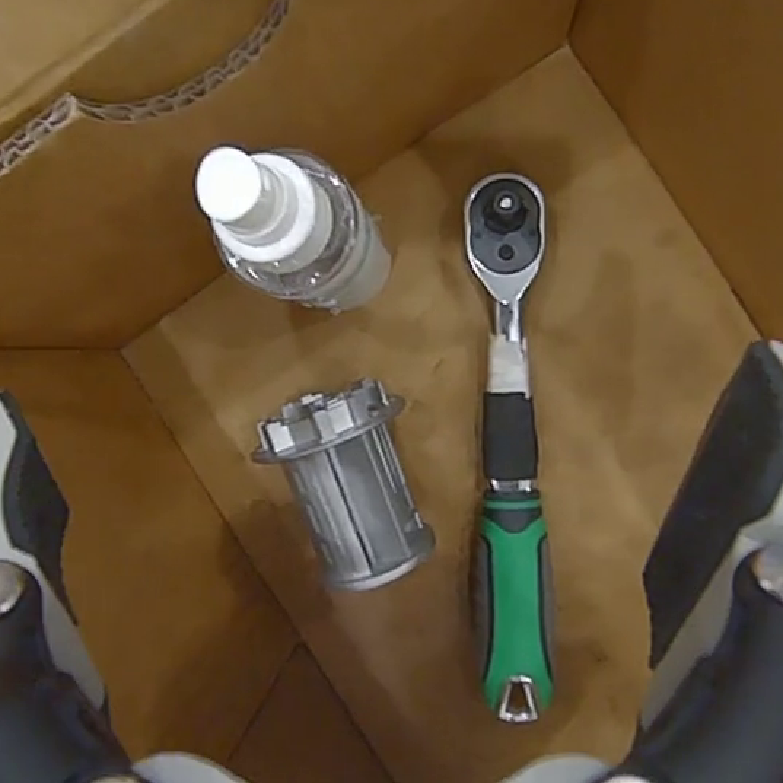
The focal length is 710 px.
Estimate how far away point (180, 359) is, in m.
0.289
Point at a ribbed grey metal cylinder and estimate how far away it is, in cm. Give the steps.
Location: (352, 500)
Edges: (319, 394), (367, 589)
Size in the image = √((367 - 319)² + (589 - 394)²) = 201 px
Actual size ≈ 6.7 cm
Depth = focal length × actual size / size in the image = 710 × 6.7 / 201 = 23.7 cm
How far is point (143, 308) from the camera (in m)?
0.266
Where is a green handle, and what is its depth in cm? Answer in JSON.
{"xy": [505, 457], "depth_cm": 26.2}
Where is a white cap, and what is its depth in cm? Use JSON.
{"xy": [290, 235], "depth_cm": 16.8}
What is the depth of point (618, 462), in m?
0.275
